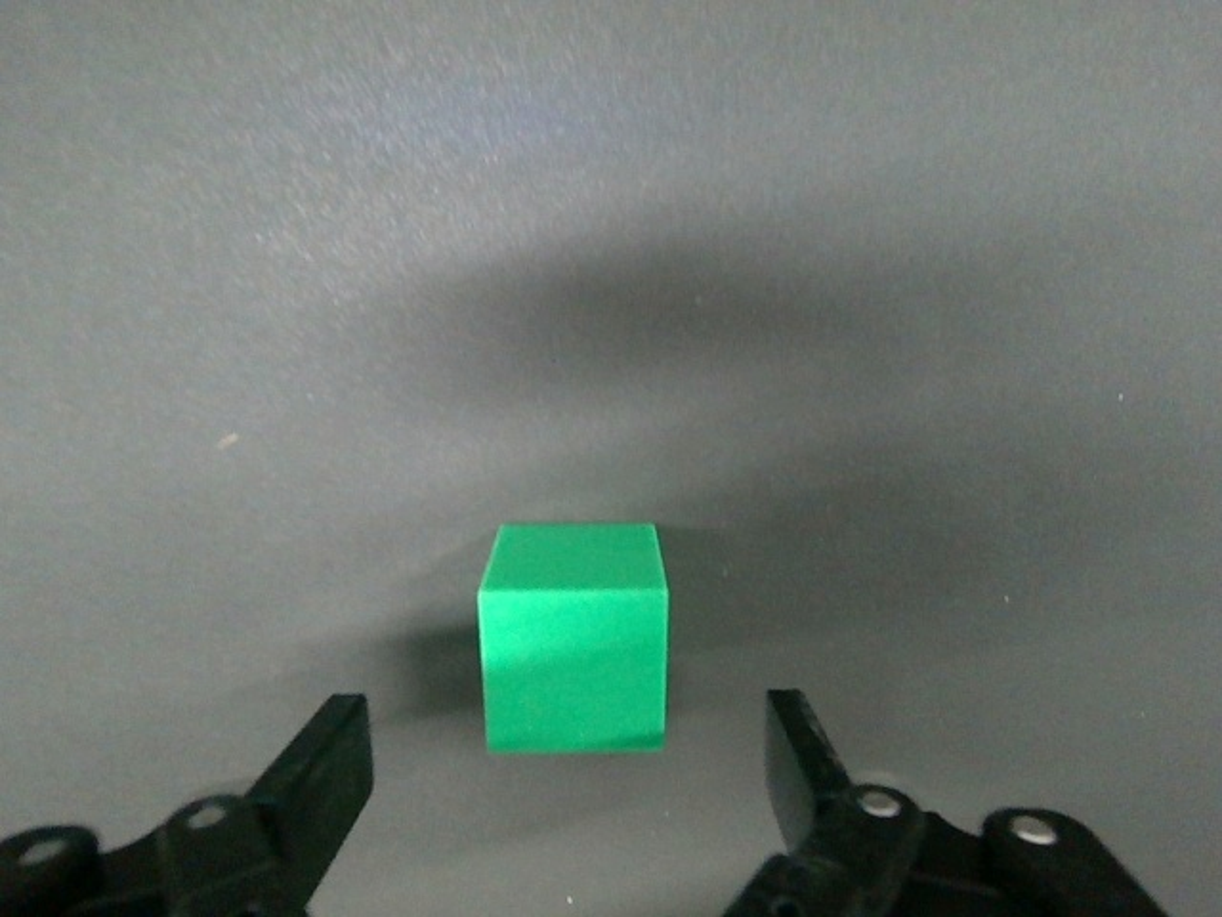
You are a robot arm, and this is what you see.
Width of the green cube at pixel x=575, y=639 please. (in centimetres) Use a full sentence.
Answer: From the image, the width of the green cube at pixel x=575, y=639 is estimated at 3.5 centimetres.
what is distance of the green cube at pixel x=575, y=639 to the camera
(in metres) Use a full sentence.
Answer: The distance from the camera to the green cube at pixel x=575, y=639 is 0.136 metres.
